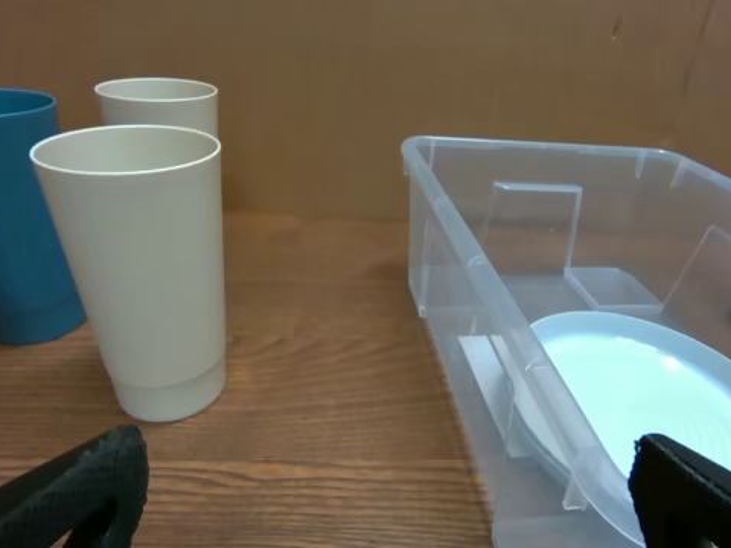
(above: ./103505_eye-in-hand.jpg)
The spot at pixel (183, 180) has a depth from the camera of 9.6 inches.
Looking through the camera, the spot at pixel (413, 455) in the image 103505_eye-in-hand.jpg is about 11.9 inches away.
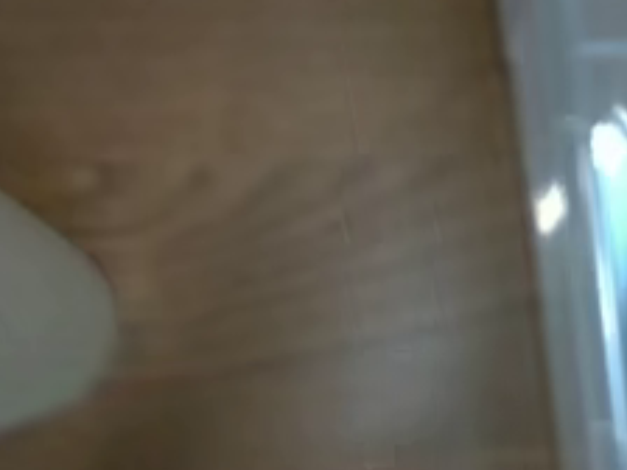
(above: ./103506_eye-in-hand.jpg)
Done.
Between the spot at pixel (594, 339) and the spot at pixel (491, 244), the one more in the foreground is the spot at pixel (594, 339).
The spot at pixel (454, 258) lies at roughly 14.2 inches from the camera.
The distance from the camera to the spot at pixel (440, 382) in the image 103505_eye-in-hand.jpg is 14.3 inches.
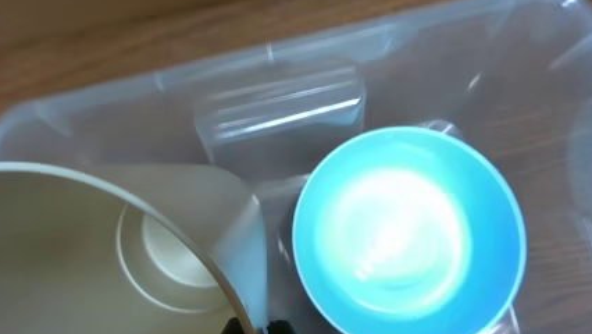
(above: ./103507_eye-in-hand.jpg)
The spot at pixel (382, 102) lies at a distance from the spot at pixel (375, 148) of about 1.2 inches.
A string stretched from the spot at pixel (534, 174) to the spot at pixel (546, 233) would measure 1.6 inches.
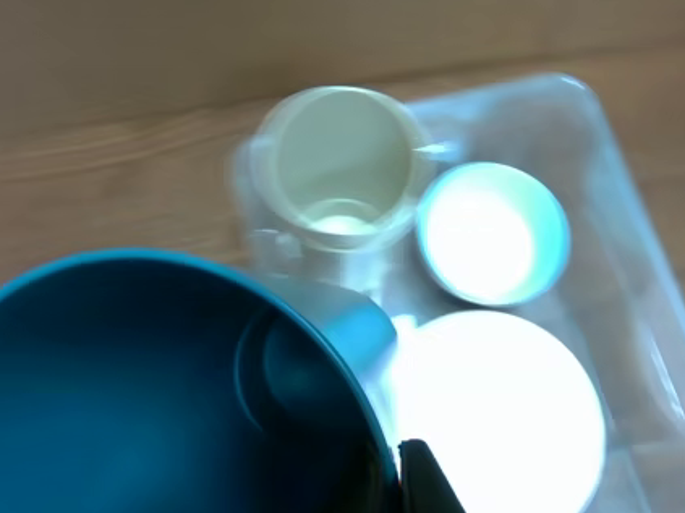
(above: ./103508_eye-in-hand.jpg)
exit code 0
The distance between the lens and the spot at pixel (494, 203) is 17.9 inches.
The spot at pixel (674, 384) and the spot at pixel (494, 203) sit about 7.9 inches from each other.
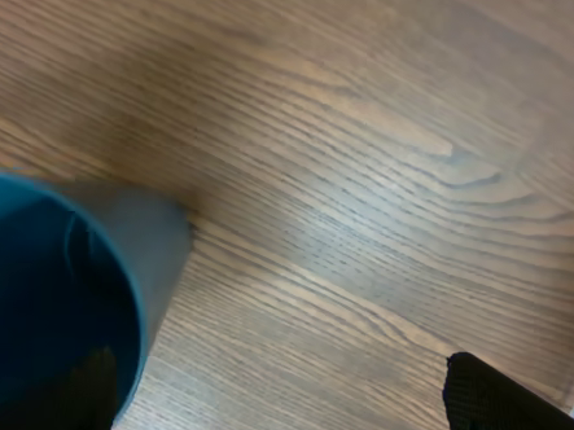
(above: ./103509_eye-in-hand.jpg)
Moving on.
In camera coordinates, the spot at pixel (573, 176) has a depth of 11.7 inches.
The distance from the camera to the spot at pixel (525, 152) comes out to 11.5 inches.
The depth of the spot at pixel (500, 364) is 12.1 inches.
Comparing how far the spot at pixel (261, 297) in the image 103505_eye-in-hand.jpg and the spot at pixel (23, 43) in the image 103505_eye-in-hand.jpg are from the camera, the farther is the spot at pixel (23, 43) in the image 103505_eye-in-hand.jpg.
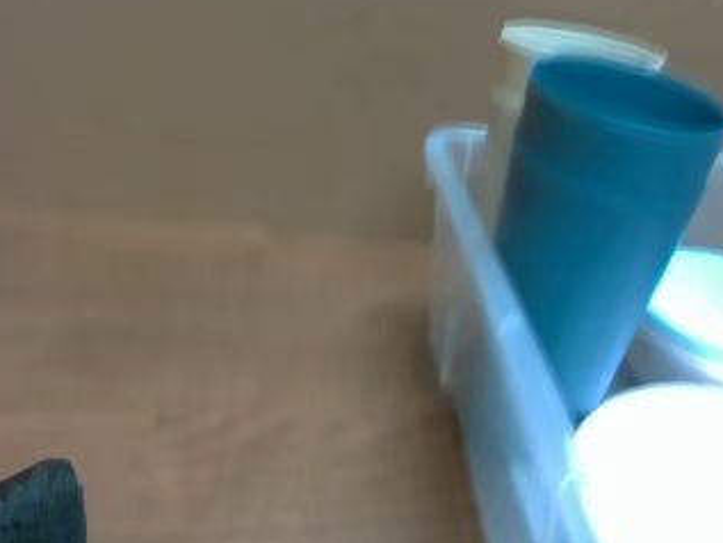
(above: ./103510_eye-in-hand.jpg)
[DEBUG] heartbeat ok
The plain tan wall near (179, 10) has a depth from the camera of 21.9 inches.
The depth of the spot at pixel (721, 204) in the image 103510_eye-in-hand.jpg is 19.2 inches.
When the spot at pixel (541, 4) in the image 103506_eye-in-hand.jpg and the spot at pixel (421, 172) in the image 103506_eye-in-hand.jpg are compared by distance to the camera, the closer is the spot at pixel (541, 4) in the image 103506_eye-in-hand.jpg.
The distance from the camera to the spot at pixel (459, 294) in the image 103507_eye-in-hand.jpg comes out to 10.3 inches.
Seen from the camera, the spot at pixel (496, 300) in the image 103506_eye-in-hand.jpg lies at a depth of 14.1 inches.
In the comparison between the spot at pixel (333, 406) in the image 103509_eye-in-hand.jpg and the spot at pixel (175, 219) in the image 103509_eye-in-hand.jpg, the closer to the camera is the spot at pixel (175, 219) in the image 103509_eye-in-hand.jpg.
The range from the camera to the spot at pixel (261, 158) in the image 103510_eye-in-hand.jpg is 24.1 inches.
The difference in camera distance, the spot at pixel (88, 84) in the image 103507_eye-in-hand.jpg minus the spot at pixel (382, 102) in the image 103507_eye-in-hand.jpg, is 3.8 inches.
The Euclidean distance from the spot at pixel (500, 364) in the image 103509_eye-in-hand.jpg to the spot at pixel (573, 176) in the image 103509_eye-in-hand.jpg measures 5.7 inches.
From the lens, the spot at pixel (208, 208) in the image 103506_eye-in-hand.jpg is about 14.5 inches away.
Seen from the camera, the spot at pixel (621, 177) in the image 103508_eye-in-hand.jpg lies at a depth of 14.7 inches.
